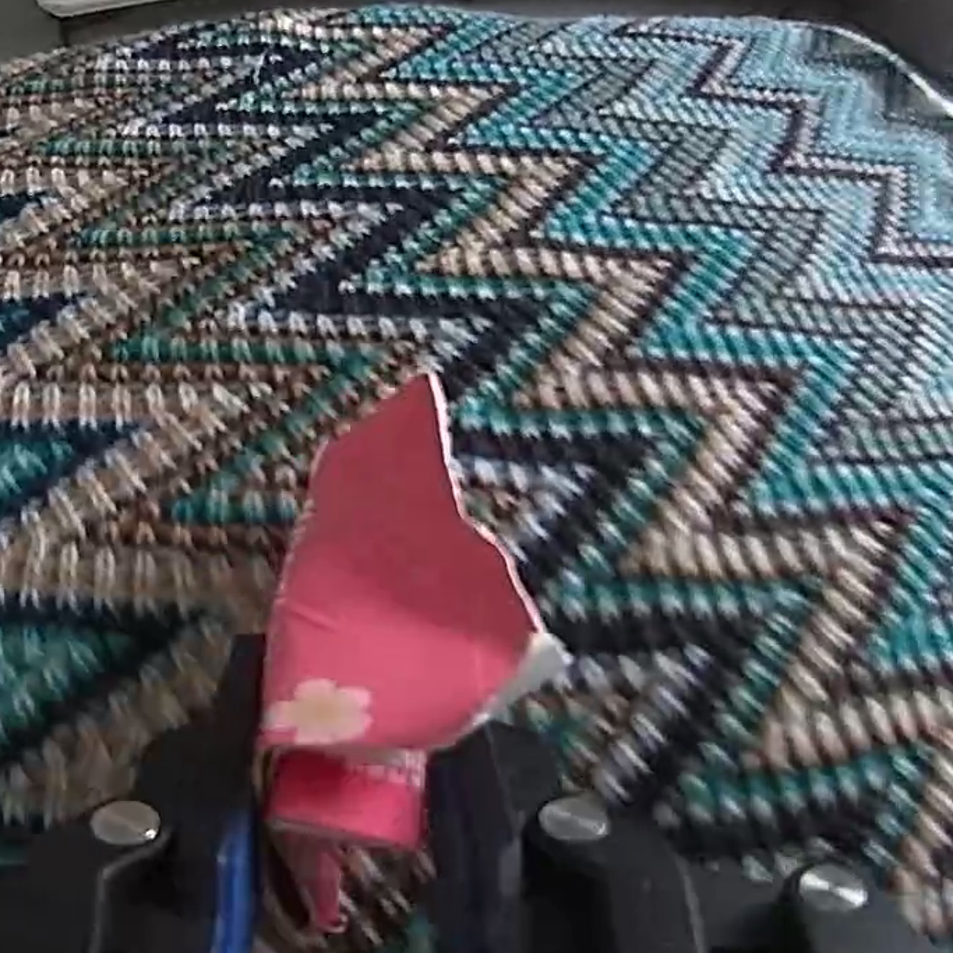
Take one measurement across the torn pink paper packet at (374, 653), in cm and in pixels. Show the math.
Actual size: about 3.3 cm
Endpoints: (261, 704), (523, 586)
Size in pixels = sqrt((523 - 261)^2 + (704 - 586)^2) = 287 px
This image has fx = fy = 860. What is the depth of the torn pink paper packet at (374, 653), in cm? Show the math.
Depth = focal length * actual size / size in pixels = 860 * 3.3 / 287 = 9.9 cm
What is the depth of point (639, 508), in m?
0.15
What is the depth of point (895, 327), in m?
0.20
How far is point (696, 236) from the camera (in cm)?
21.2
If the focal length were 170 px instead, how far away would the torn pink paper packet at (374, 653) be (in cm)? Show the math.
Depth = focal length * actual size / size in pixels = 170 * 3.3 / 287 = 2.0 cm
